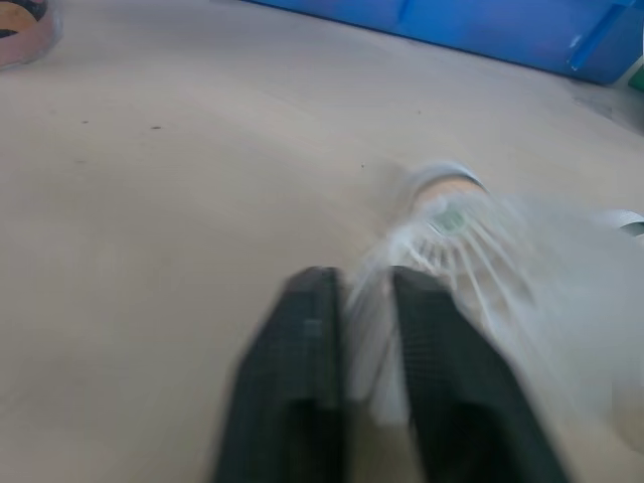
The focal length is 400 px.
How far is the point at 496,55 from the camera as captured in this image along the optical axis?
0.279 metres

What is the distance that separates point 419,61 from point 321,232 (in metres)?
0.174

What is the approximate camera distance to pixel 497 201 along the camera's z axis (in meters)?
0.137

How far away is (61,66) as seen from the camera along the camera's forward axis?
15.6 centimetres

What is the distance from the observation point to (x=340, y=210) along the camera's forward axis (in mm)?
141

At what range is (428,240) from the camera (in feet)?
0.399

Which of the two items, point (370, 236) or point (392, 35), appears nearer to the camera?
point (370, 236)

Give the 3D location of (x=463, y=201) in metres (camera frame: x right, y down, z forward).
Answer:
(0.046, -0.014, 0.129)

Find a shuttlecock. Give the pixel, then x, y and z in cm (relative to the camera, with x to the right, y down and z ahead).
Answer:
(454, 215), at (4.2, -0.9, 12.6)

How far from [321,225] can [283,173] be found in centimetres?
2.9

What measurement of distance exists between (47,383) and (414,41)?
0.905ft

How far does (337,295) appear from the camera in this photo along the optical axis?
0.262 feet

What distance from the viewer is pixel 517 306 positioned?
11.1 centimetres

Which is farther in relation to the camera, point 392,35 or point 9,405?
point 392,35

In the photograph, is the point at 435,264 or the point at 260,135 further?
the point at 260,135

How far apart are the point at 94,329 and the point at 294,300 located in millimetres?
51

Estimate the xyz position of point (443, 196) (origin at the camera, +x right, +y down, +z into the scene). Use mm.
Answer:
(39, -15, 129)

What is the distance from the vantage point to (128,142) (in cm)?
13.8
